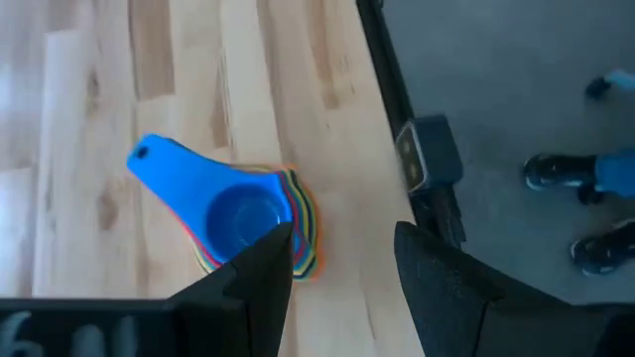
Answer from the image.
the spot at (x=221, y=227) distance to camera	7.6 in
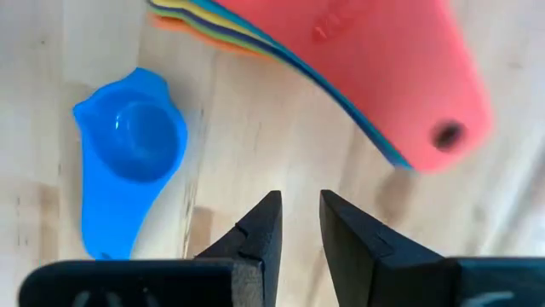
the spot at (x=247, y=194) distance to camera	6.5 in
